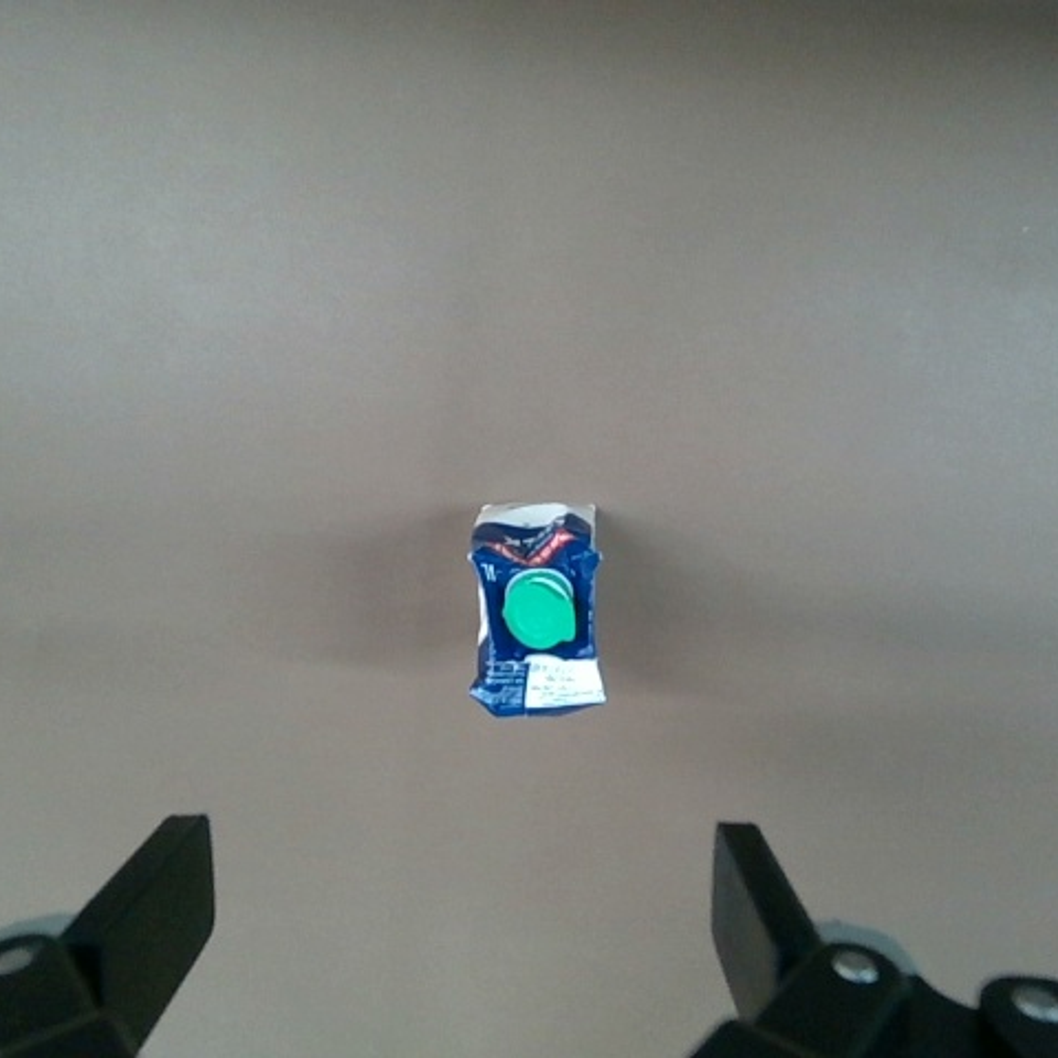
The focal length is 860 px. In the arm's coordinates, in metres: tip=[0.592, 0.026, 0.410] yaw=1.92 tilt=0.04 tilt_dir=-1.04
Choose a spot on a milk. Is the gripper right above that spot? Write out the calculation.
Milk: at (538, 611)
Spot straight below the gripper: (518, 601)
Offset right in the image ~ 0.009 m
Offset up in the image ~ -0.004 m
Image right, in the arm's axes = (cos(yaw), sin(yaw)) = (cos(1.92), sin(1.92)) = (-0.342, 0.940)
Image up, in the arm's axes = (-sin(yaw), cos(yaw)) = (-0.940, -0.342)
Move = offset right * image right + offset up * image up = 0.009 * (-0.342, 0.940) + (-0.004) * (-0.940, -0.342) = (0.001, 0.010) m
Target = tip + move = (0.592, 0.026) + (0.001, 0.010) = (0.593, 0.036) m
Distance to move = sqrt(0.001**2 + 0.010**2) = 0.010 m
Lined up (within 0.02 m)? 0.010 < 0.02, so yes
